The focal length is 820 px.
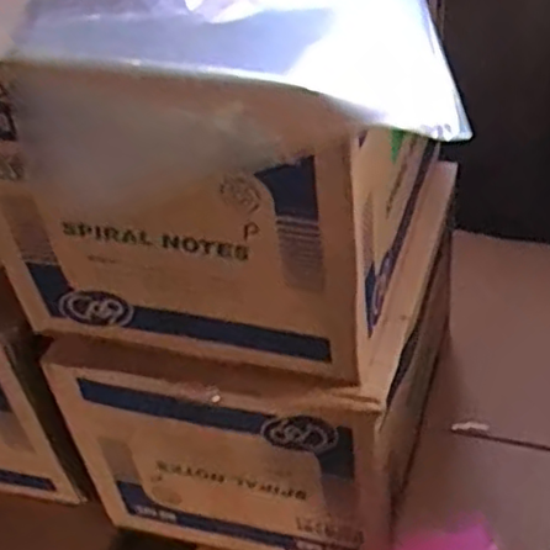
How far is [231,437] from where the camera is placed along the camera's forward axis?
0.783 m

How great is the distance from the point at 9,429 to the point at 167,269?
0.340 meters

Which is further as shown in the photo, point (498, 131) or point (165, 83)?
point (498, 131)

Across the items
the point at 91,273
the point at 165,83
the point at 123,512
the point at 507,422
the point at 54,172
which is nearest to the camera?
the point at 165,83

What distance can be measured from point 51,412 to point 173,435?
0.489 ft

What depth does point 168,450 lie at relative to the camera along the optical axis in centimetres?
82.9

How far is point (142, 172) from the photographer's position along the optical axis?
0.640 m

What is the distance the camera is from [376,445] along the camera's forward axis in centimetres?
74.4

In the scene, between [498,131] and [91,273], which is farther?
[498,131]

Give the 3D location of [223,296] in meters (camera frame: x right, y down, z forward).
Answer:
(-0.043, 0.019, 0.716)

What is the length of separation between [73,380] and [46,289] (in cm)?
9.5

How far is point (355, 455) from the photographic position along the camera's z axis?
748 millimetres

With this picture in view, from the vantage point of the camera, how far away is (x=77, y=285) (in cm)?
75.5

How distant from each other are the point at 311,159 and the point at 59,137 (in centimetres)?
20.5

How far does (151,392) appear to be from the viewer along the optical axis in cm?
77.9

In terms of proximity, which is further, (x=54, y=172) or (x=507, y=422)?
(x=507, y=422)

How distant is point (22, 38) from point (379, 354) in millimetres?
397

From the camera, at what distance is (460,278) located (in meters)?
1.235

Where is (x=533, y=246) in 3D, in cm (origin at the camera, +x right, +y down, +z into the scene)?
(40.0, -4.6, 123.0)

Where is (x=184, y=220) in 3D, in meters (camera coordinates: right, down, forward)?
(-0.070, -0.042, 0.655)

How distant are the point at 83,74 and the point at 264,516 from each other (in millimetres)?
492

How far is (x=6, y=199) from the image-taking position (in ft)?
2.323

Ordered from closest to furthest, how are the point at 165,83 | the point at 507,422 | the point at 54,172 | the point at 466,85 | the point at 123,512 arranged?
the point at 165,83 → the point at 54,172 → the point at 123,512 → the point at 507,422 → the point at 466,85
